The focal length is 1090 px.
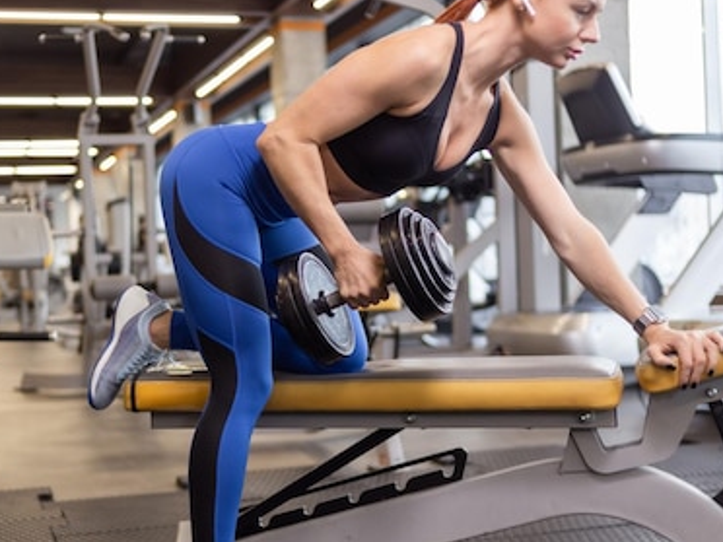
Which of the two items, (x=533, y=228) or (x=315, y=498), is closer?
(x=315, y=498)

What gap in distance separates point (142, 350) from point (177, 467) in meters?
1.81

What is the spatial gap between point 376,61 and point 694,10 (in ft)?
21.9

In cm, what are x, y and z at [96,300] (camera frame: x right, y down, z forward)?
(-143, 16, 577)

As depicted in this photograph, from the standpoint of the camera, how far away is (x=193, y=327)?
1.85 metres

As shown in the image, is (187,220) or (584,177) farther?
(584,177)

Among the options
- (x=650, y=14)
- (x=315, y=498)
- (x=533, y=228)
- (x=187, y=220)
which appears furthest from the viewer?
(x=650, y=14)

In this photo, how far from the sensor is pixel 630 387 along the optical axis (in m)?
5.06

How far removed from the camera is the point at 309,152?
173cm

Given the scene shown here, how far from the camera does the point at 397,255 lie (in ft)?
5.37

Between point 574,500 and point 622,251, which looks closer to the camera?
point 574,500

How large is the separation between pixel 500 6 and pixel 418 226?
0.42 meters

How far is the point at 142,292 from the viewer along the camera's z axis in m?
2.14

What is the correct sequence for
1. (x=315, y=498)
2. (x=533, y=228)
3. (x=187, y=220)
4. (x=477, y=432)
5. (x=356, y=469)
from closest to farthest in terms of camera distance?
(x=187, y=220), (x=315, y=498), (x=356, y=469), (x=477, y=432), (x=533, y=228)

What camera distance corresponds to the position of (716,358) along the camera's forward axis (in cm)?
176

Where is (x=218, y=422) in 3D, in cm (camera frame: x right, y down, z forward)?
(-23, 25, 177)

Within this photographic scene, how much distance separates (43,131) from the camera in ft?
58.4

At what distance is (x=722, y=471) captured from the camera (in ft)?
11.0

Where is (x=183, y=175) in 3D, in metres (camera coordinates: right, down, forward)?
(-0.31, -0.16, 1.86)

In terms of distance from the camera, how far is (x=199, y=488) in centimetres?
176

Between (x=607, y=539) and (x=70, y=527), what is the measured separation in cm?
137

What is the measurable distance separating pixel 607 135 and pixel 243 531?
11.5 feet

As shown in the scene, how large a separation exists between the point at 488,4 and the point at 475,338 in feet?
24.5
